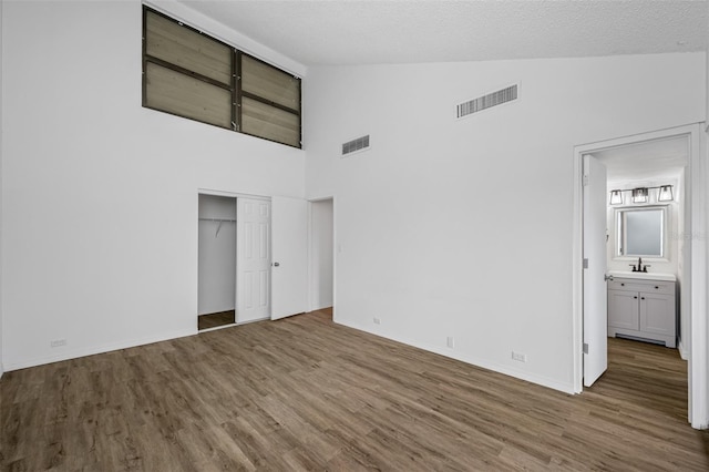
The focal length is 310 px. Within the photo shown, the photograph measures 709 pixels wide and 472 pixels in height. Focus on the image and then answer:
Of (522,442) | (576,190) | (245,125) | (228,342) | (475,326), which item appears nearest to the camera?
(522,442)

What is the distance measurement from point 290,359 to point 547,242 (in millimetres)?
2968

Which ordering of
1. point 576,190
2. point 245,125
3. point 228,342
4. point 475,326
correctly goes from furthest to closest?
point 245,125, point 228,342, point 475,326, point 576,190

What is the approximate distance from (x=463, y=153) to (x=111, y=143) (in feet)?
14.0

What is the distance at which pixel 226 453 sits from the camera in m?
1.97

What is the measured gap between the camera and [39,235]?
3365mm

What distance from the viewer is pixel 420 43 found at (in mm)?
3268

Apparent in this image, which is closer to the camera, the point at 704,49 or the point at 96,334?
the point at 704,49

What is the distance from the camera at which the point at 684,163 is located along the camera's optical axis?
3396 mm

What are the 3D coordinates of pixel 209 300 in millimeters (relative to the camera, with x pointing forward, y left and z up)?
(5562, 2627, -1178)

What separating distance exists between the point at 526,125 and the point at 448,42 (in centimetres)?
114

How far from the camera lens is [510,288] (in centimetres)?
311

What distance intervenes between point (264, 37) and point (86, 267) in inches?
161

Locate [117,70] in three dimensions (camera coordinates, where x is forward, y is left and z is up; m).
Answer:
(3.85, 2.98, 2.08)

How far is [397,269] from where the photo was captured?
4211mm

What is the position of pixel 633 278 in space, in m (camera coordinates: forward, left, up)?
(4.07, -3.70, -0.57)

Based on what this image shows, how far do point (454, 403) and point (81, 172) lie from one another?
4.71 meters

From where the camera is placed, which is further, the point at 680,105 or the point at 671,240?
the point at 671,240

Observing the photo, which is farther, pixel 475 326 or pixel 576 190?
pixel 475 326

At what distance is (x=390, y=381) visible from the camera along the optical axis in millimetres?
2963

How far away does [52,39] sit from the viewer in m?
3.46

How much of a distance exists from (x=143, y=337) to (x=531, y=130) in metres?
5.16

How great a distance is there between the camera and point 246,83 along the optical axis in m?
5.15
